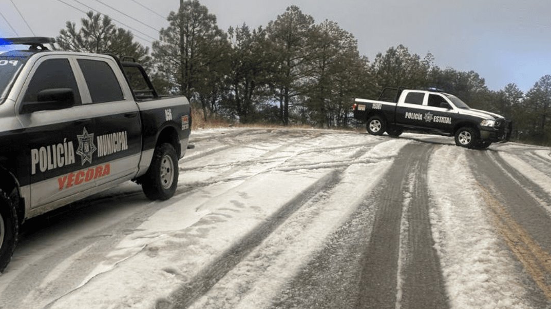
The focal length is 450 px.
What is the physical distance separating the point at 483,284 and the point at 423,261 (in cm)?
58

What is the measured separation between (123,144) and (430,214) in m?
3.71

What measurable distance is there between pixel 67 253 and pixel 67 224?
100 cm

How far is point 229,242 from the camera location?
13.7 feet

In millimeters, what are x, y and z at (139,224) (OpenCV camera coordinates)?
(-1447, 746, 4790)

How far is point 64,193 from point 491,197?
567 cm

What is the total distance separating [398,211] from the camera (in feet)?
18.4

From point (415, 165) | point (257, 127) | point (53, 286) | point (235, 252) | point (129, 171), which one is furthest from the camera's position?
point (257, 127)

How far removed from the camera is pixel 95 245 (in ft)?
13.6

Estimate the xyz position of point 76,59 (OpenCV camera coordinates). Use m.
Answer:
(-2.06, -0.99, 4.66)

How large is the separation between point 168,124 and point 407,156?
23.0ft

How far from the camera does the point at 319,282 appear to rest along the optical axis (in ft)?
11.4

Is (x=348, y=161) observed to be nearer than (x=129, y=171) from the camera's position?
No

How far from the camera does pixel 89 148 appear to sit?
4.36m

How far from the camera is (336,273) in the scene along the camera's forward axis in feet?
11.9

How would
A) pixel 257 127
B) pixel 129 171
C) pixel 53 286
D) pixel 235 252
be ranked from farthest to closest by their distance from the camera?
pixel 257 127 → pixel 129 171 → pixel 235 252 → pixel 53 286

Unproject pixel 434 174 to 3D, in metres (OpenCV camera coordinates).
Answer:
(3.02, 0.39, 8.40)

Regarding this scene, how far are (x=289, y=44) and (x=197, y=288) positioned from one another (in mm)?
52200

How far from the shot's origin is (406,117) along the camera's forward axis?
17.0 meters

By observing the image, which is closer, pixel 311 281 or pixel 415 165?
pixel 311 281

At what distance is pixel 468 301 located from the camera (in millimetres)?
3149

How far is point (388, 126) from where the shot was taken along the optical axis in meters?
17.6

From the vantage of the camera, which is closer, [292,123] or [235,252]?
[235,252]
